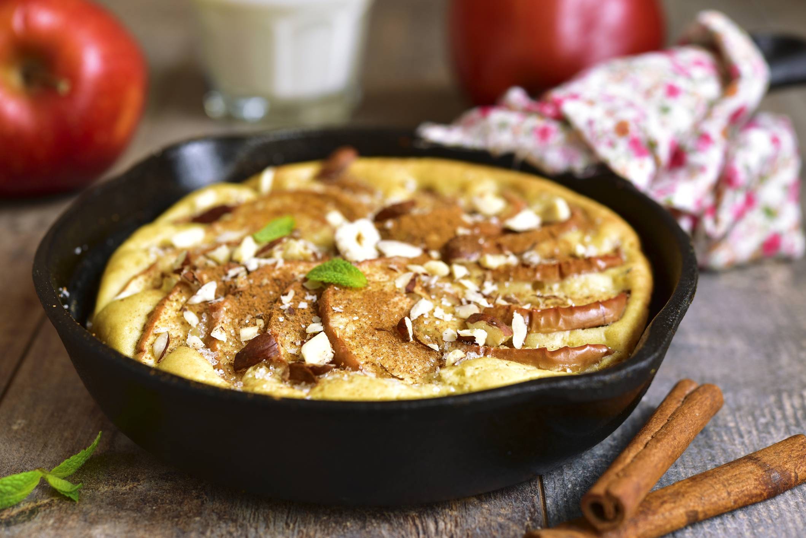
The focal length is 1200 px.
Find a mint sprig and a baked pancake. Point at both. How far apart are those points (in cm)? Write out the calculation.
Mint sprig: pixel (337, 274), depth: about 37.4 cm
Baked pancake: pixel (378, 281), depth: about 38.1 cm
Difference in the image plane: about 1.3 cm
Depth difference = 38.1 - 37.4 = 0.7 cm
Straight-line distance = sqrt(difference in the image plane^2 + depth difference^2) = sqrt(1.3^2 + 0.7^2) = 1.5 cm
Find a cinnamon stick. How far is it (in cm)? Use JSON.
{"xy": [651, 453], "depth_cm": 34.4}
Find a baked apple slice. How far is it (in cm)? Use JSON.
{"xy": [545, 355], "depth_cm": 35.0}
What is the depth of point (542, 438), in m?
0.332
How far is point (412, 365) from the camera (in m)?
0.351
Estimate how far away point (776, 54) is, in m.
0.514
